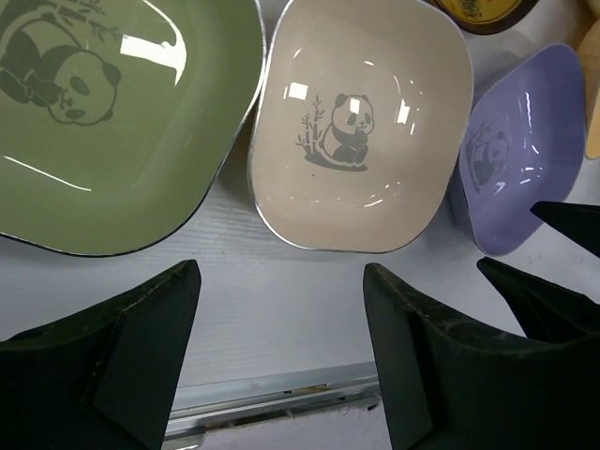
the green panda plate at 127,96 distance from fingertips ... 11 cm.
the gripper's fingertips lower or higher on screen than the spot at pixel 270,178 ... Lower.
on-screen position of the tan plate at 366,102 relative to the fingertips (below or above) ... Above.
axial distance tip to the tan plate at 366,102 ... 13 cm.
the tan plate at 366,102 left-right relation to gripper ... Right.
